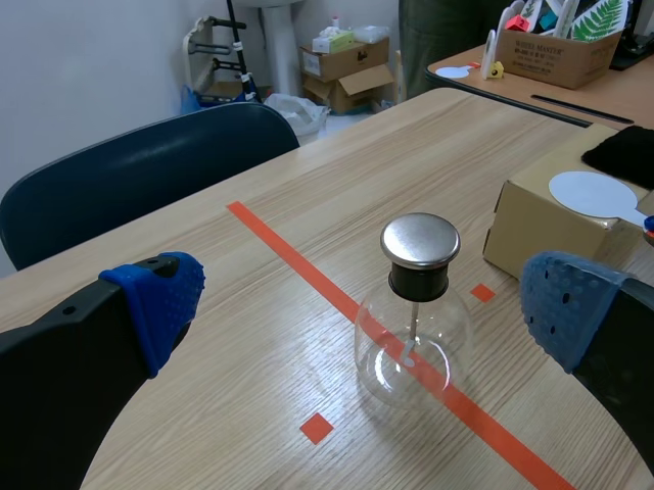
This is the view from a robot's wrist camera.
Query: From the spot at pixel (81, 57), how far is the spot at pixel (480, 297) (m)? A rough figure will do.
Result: about 1.56m
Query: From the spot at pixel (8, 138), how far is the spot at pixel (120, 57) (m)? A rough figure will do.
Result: about 0.51m
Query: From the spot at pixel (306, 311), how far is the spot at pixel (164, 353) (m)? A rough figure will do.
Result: about 0.32m
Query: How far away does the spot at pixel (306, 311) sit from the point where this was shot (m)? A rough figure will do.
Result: about 0.41m
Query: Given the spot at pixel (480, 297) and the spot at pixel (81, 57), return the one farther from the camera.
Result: the spot at pixel (81, 57)
